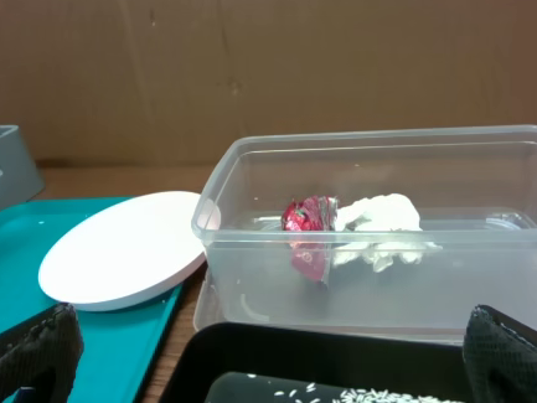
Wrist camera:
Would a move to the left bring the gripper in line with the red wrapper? nope
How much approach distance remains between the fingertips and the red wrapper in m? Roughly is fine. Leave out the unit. 0.28
